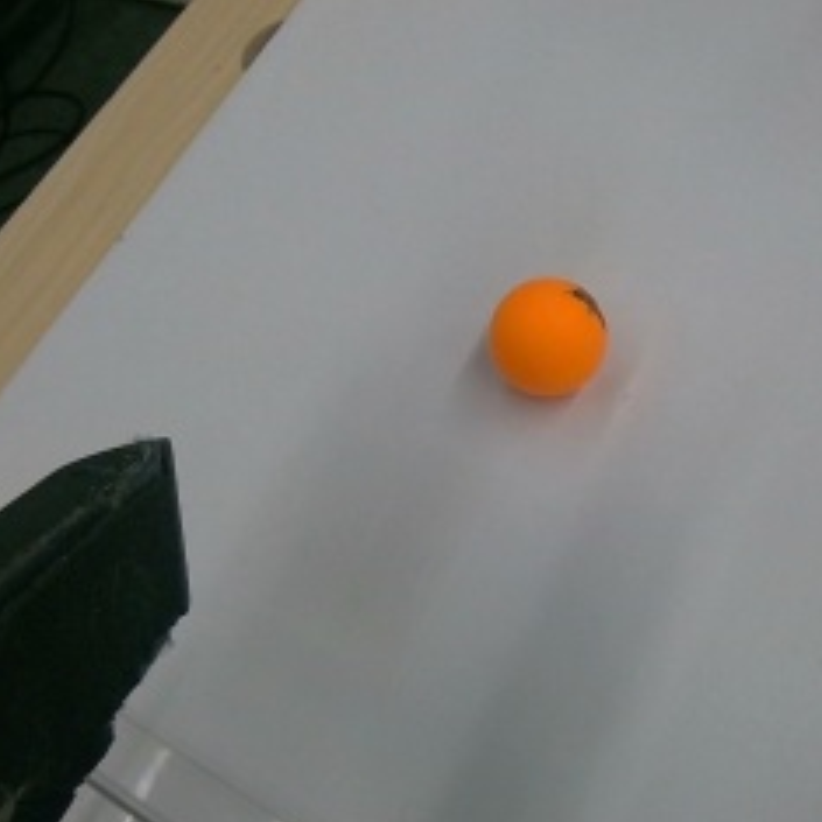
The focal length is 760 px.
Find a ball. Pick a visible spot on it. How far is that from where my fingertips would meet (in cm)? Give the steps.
Where the fingertips would meet: pixel (550, 466), depth ~ 11.4 cm
Ball: pixel (550, 337), depth ~ 24.9 cm
Forward = object depth - fingertip depth = 24.9 - 11.4 = 13.5 cm
Right of the fingertips ~ 1.2 cm
Down from the fingertips ~ -3.3 cm
Total distance = sqrt(forward**2 + right**2 + down**2) = sqrt(13.5**2 + 1.2**2 + (-3.3)**2) = 13.9 cm
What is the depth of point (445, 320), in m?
0.306
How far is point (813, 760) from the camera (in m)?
0.214
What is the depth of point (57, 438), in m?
0.319
